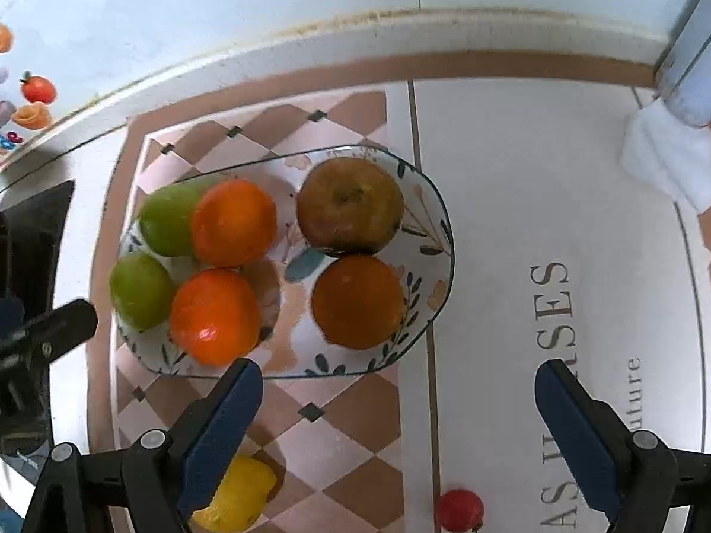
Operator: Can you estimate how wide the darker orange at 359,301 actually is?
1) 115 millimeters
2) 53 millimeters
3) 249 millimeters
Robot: 2)
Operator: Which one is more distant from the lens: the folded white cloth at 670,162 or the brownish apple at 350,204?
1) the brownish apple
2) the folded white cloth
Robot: 2)
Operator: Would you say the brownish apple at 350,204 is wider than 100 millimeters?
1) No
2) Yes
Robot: 1)
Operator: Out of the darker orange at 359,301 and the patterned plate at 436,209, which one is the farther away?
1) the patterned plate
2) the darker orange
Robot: 1)
